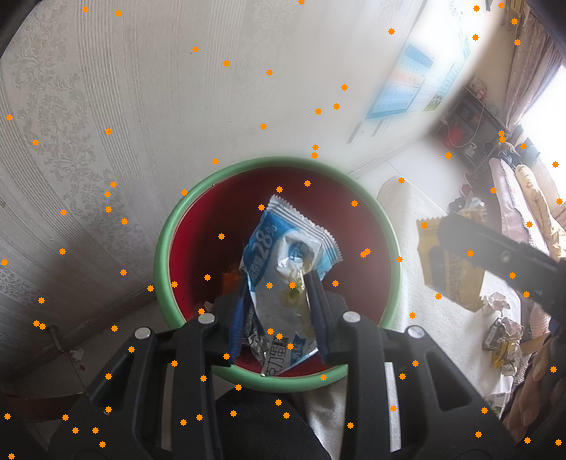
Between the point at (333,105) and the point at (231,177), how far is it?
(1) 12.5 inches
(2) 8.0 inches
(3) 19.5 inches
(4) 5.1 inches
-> (1)
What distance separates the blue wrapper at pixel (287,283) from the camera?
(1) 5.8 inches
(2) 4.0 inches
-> (2)
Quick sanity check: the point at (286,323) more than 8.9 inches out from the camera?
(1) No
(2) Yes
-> (1)
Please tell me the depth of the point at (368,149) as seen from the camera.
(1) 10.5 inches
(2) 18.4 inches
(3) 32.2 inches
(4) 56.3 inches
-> (3)
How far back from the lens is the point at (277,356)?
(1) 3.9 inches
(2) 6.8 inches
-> (1)
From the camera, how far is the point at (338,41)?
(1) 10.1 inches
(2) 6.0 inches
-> (1)
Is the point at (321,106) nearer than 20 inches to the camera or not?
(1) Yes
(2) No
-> (1)
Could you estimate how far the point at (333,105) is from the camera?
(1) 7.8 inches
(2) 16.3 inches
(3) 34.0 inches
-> (2)
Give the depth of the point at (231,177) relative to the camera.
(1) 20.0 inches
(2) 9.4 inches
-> (2)
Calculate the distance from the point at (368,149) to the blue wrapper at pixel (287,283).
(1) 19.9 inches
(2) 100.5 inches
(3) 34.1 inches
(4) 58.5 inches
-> (3)
